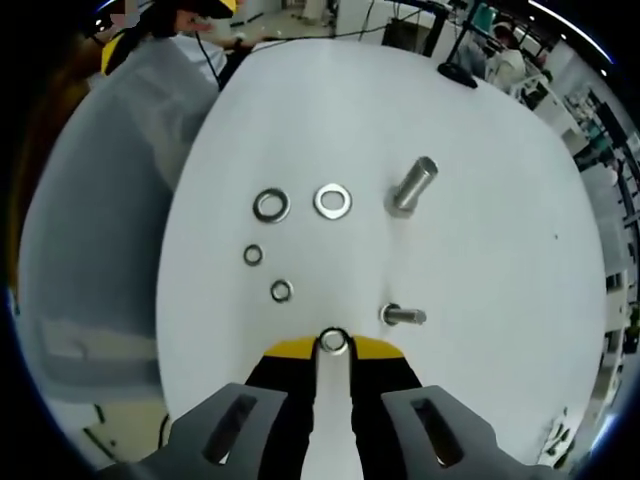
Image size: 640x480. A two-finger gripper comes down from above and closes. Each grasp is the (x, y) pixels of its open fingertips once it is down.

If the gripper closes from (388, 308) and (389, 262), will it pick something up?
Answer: No

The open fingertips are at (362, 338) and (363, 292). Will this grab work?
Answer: No

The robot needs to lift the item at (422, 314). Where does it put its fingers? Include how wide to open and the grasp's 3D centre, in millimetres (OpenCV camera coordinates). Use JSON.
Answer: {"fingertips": [[367, 314], [431, 316]], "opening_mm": 52, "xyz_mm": [54, 52, 141]}

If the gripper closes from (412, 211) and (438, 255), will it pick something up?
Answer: No

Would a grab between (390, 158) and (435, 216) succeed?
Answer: Yes

